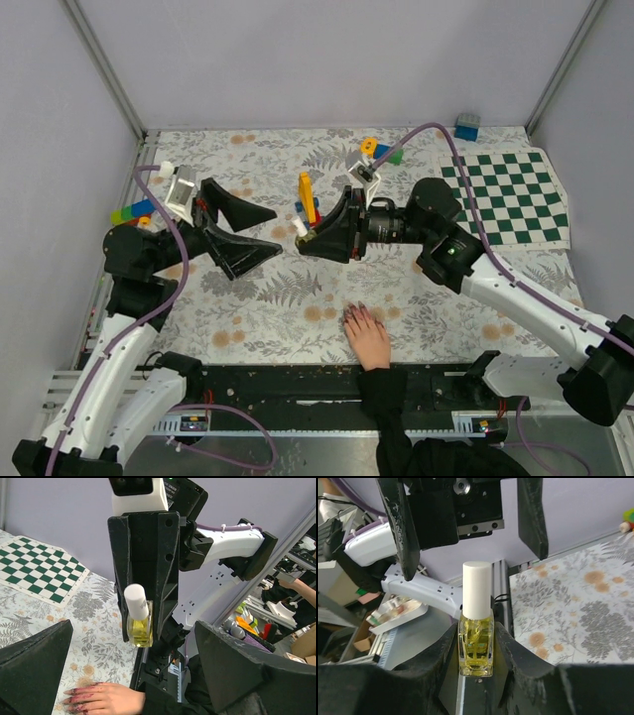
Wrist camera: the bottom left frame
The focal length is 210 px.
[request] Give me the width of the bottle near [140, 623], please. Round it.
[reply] 0.02 m
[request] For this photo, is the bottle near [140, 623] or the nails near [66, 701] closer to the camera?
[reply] the bottle
